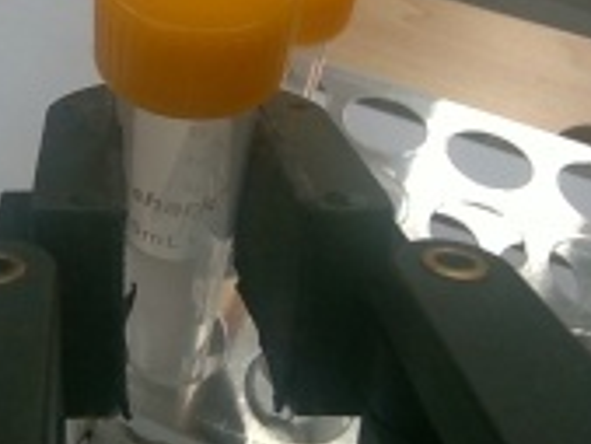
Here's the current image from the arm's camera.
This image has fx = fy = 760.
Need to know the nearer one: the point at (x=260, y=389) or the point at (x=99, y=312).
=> the point at (x=99, y=312)
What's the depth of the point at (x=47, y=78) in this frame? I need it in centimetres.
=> 27.1 cm
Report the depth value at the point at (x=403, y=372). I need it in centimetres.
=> 7.7 cm
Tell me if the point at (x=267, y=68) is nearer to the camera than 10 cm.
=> yep
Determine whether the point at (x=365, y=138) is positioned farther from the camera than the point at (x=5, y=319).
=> yep
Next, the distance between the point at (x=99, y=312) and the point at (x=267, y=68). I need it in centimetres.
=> 3.0 cm
